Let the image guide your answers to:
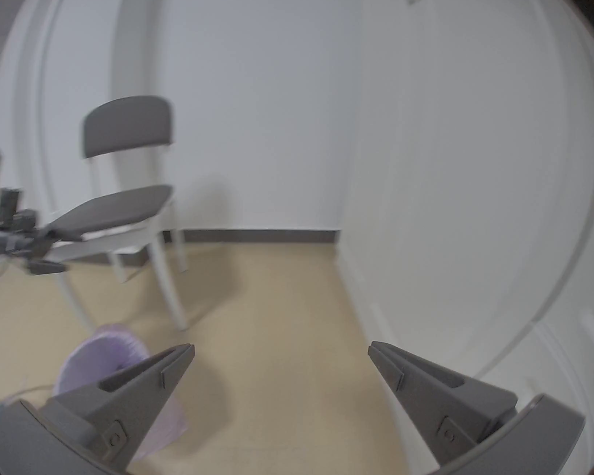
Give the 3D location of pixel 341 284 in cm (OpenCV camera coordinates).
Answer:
(21.0, 21.6, 85.2)

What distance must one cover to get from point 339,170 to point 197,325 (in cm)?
97.6

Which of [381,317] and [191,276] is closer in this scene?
[381,317]

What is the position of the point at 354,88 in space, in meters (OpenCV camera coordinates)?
(0.300, -0.744, 0.797)

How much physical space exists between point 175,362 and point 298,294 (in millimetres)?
734

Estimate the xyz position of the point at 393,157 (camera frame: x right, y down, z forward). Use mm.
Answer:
(272, -227, 485)

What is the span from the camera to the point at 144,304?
0.593 m

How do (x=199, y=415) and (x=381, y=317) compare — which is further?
(x=381, y=317)

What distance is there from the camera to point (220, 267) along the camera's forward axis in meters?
0.881

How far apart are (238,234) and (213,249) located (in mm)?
174

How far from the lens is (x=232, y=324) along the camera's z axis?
0.595 m

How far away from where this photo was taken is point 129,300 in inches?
23.32

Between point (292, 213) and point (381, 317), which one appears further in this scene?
point (292, 213)

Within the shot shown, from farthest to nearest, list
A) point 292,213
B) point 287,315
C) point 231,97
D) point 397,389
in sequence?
point 292,213 > point 231,97 > point 287,315 > point 397,389

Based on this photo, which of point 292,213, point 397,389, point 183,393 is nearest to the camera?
point 397,389

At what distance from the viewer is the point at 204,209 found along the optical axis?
99.9cm

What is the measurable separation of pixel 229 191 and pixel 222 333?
0.721m

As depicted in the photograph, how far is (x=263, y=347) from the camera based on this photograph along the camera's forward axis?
1.743 ft

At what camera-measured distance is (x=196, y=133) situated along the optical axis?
822 mm

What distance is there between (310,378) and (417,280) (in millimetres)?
391

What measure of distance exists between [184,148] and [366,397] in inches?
50.63

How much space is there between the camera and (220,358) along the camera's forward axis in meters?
0.474

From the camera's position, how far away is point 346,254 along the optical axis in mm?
824
